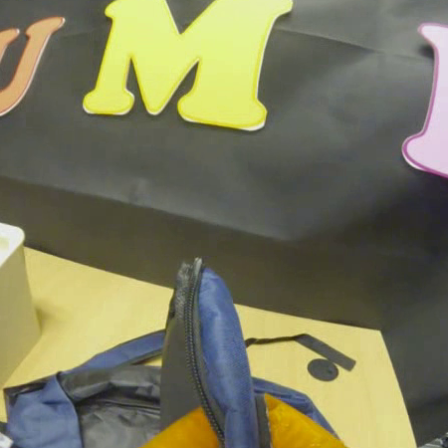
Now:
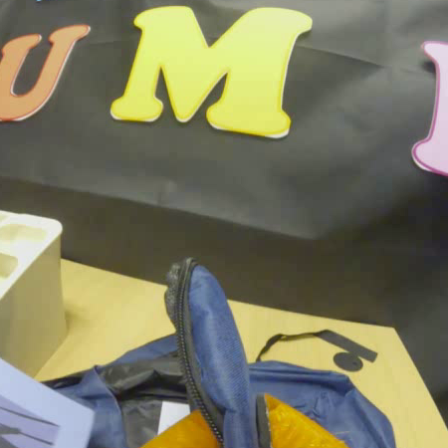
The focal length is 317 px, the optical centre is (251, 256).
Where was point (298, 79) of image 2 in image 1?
[276, 66]
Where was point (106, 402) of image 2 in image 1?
[66, 409]
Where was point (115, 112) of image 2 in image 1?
[88, 106]
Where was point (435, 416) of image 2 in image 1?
[406, 429]
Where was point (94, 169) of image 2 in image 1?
[69, 166]
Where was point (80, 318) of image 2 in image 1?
[55, 318]
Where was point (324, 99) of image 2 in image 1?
[305, 87]
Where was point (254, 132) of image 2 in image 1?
[227, 125]
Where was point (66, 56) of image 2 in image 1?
[41, 49]
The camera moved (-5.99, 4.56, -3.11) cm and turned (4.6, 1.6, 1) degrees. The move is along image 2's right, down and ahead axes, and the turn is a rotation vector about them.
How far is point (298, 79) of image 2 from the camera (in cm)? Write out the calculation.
Same point in image 1: (276, 66)
Lens distortion: too large to triangulate
Estimated depth ≈ 47.0 cm
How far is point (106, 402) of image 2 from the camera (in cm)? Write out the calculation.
Same point in image 1: (66, 409)
Lens distortion: too large to triangulate
Estimated depth ≈ 30.2 cm
